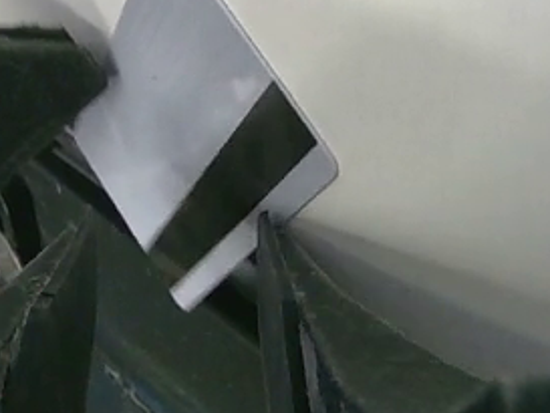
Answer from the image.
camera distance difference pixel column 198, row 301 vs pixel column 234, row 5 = 0.061 m
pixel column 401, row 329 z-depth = 0.135 m
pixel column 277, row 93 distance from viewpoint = 0.132 m
